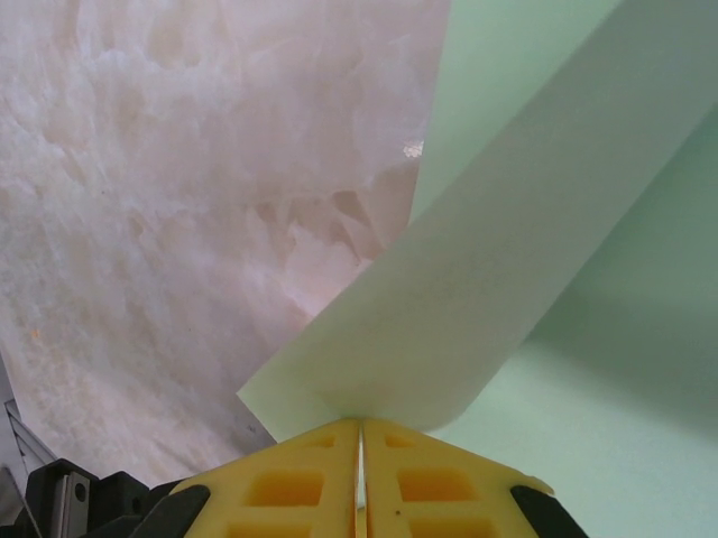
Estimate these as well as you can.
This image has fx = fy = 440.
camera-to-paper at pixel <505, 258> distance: 10.1 cm.
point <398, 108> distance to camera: 11.0 cm.
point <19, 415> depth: 49.3 cm.
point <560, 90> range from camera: 8.6 cm.
